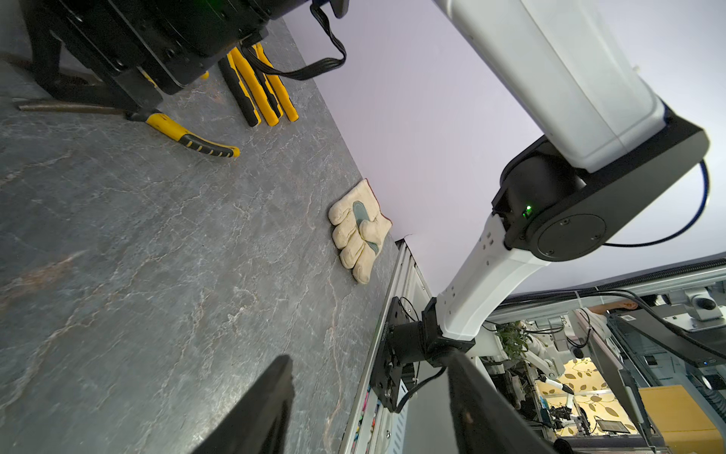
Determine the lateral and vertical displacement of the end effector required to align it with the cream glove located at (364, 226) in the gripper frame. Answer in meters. 0.004 to the left; 0.142 down
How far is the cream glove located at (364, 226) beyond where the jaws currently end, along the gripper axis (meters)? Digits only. 0.384
